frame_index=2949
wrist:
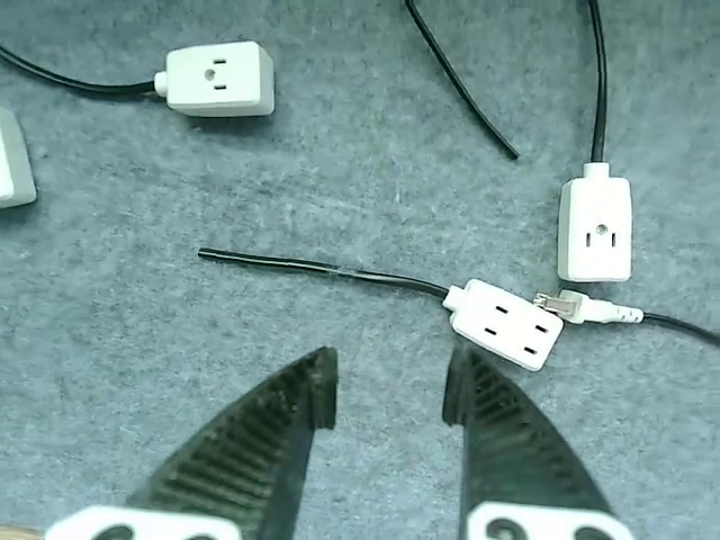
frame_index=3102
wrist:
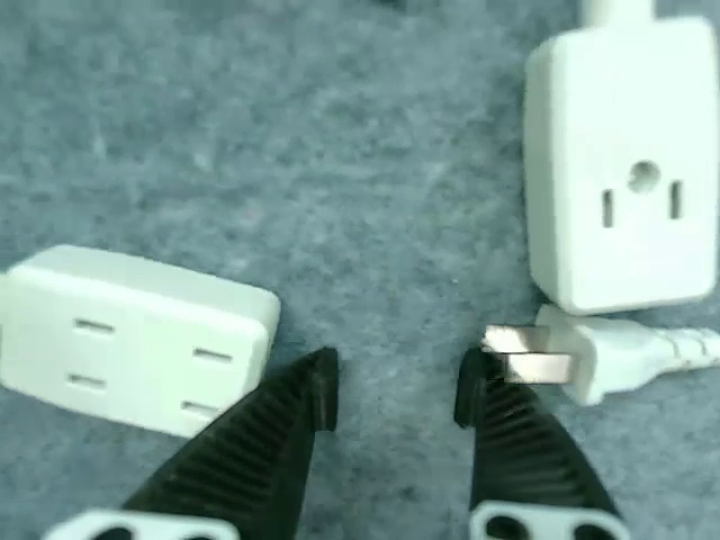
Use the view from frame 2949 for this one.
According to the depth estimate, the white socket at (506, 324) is 250 millimetres from the camera.
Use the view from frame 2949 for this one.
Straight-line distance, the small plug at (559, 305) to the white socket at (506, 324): 28 millimetres.
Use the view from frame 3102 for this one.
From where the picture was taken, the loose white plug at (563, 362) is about 121 millimetres away.
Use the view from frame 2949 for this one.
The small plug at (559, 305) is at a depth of 252 millimetres.
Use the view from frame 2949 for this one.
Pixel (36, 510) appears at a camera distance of 285 millimetres.
